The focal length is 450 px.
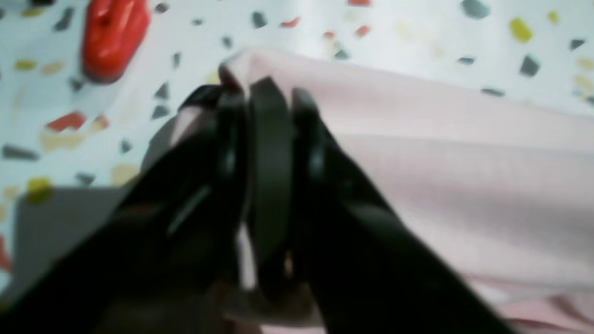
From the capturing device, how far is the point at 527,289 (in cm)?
18.0

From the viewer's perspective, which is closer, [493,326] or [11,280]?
[493,326]

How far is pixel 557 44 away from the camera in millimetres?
224

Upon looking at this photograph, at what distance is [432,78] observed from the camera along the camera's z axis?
0.700 ft

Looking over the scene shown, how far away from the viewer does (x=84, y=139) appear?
188 millimetres

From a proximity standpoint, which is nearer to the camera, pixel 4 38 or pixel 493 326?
pixel 493 326

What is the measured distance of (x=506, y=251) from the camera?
0.181 metres

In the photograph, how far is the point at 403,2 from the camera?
0.229 meters

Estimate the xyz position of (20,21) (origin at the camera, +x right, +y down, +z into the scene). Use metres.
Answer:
(-0.134, -0.070, 0.205)

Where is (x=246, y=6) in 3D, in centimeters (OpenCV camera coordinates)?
(-2.6, -8.1, 22.1)

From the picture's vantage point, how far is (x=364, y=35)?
0.722 ft

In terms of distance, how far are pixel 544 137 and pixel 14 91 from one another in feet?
0.757

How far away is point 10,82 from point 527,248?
0.757 ft

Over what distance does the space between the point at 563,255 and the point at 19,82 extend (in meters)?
0.241

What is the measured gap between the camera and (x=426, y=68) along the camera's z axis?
0.215 m

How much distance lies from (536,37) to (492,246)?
11.2 centimetres

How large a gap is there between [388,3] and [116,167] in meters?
0.154

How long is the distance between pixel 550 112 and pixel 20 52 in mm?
240

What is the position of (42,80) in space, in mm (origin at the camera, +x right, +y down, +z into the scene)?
(-117, -40, 195)

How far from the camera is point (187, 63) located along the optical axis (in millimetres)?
206

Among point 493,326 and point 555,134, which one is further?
point 555,134
